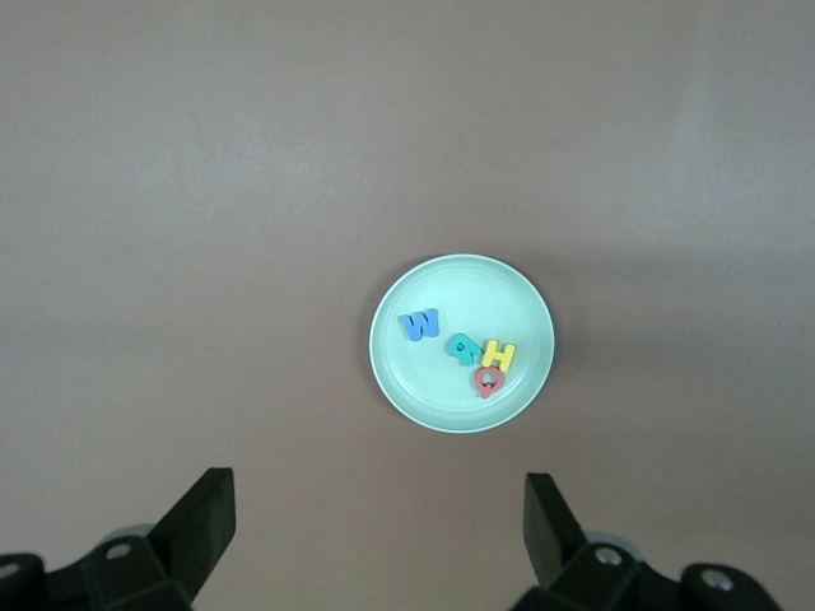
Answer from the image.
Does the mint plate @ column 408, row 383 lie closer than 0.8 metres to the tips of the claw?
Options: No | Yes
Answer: Yes
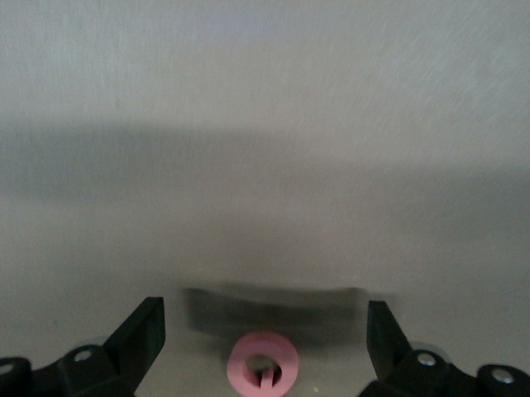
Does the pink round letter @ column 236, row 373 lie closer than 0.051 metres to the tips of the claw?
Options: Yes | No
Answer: Yes
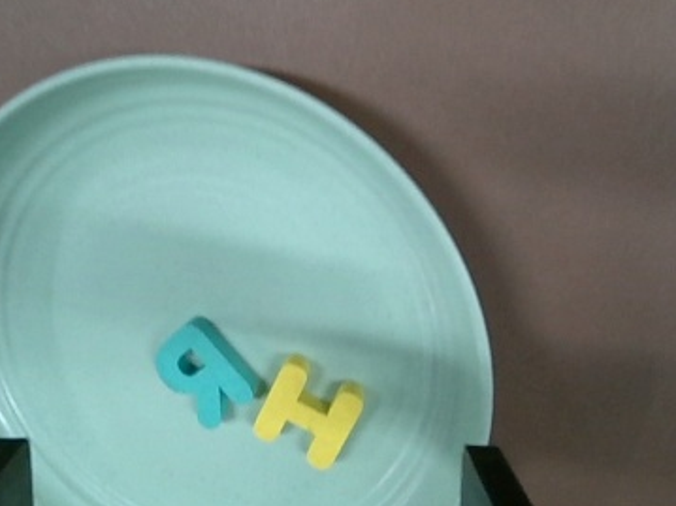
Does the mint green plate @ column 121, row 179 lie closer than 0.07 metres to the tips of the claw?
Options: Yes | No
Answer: No
